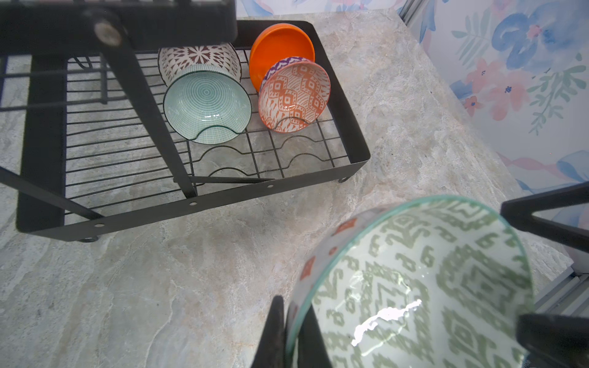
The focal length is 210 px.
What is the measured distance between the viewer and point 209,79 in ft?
0.896

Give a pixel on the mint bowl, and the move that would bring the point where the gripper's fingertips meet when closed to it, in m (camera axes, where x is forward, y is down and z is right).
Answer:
(207, 102), offset (0.213, -0.171, -0.122)

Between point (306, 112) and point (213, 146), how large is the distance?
168 millimetres

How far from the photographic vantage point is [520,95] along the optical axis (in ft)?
1.483

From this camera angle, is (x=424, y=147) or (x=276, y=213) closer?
(x=276, y=213)

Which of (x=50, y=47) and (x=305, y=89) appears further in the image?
(x=305, y=89)

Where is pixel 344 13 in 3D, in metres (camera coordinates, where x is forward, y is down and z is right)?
(0.537, -0.426, 0.143)

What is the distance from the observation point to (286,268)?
29.8 centimetres

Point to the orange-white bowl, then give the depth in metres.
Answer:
[293, 95], 0.362 metres

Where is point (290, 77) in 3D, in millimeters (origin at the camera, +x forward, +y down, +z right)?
(336, -169, 1)

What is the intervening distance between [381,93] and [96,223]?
531 millimetres

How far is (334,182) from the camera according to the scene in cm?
36.3

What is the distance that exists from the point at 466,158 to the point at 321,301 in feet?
1.650

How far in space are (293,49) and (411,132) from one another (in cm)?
29.0

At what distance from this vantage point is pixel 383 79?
1.569 ft

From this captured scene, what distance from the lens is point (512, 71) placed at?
0.454 m

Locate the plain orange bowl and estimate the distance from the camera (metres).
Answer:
[280,44], 0.329 metres

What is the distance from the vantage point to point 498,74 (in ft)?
1.561

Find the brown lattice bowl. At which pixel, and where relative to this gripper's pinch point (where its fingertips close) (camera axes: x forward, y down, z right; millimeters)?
[198, 57], offset (179, -212, -119)

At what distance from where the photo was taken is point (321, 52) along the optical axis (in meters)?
0.373

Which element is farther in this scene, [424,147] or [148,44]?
[424,147]
